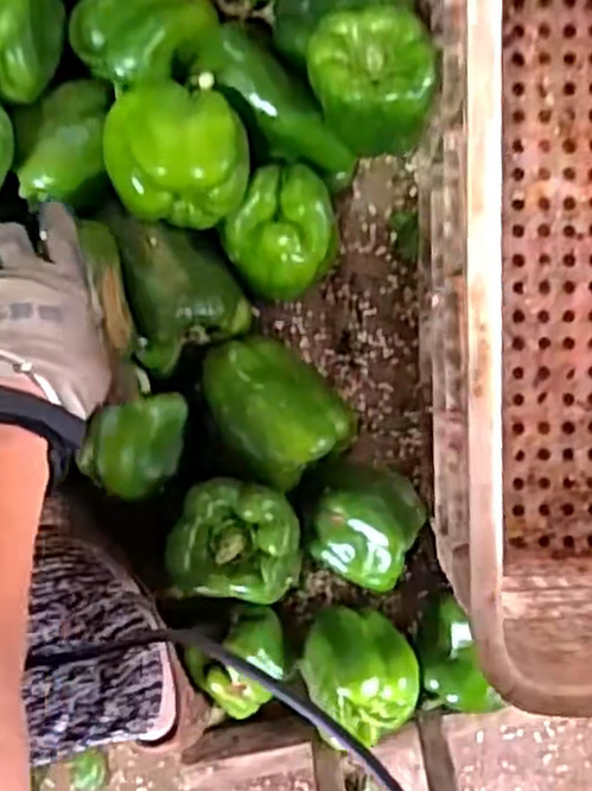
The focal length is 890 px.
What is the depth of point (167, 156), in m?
0.541
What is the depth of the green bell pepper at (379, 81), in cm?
58.1
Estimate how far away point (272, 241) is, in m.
0.611
